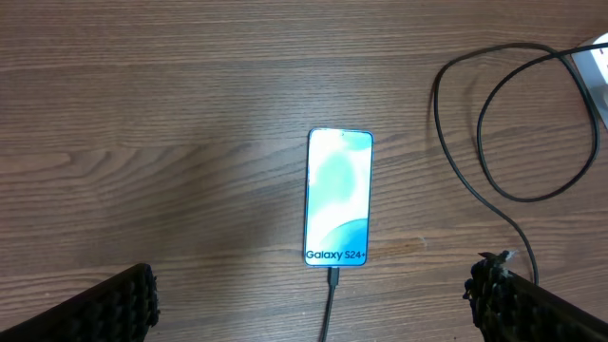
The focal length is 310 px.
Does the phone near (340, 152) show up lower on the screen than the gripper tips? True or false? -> False.
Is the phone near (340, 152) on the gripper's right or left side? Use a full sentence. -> Compared with the jaws, the phone near (340, 152) is off to the right.
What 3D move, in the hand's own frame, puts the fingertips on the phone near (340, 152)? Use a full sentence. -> In the gripper's frame, the offset from the fingertips to the phone near (340, 152) is 1.6 in to the right, 2.5 in down and 10.1 in forward.
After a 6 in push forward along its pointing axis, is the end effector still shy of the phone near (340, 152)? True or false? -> True
